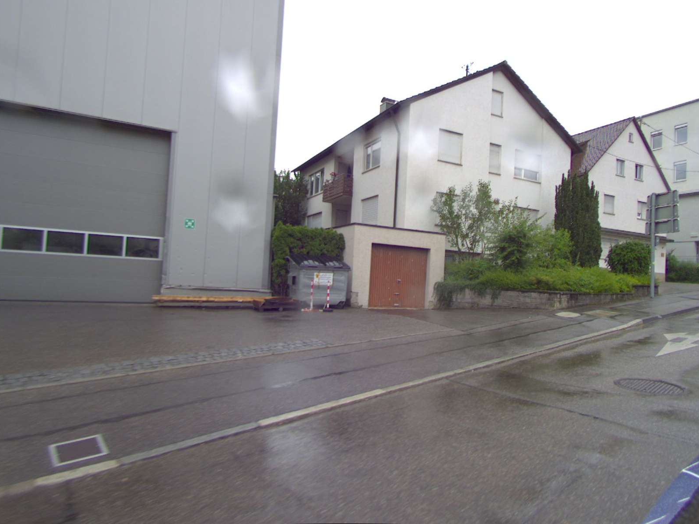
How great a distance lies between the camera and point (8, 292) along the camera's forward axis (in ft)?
37.7

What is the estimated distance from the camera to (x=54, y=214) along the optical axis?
1195cm

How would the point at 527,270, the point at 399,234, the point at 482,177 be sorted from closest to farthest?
the point at 527,270
the point at 399,234
the point at 482,177

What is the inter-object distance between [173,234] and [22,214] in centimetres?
380

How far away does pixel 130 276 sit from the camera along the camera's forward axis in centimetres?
1274

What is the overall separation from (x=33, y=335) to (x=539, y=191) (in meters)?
21.4

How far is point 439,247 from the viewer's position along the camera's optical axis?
627 inches

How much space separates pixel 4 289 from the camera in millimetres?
11478

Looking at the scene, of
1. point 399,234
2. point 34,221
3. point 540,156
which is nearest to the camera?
point 34,221

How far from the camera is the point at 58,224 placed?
12.0 metres

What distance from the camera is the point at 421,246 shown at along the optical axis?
613 inches

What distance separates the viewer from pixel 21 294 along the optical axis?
11.6m

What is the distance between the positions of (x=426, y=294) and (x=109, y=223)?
10.5 m

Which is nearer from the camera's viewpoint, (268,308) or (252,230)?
(268,308)

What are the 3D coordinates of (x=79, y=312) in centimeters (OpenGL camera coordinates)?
(-621, -112, -998)

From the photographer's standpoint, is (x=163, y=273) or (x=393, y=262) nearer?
(x=163, y=273)

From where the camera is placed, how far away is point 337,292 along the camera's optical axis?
532 inches

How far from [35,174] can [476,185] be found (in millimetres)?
16524

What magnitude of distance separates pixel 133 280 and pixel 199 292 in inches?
74.9

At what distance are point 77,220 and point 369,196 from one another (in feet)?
41.8

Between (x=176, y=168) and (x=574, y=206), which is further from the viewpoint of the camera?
(x=574, y=206)

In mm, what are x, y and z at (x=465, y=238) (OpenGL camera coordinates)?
(4411, 855, -16460)

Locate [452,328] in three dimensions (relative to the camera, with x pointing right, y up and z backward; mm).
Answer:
(2237, -1383, -9405)
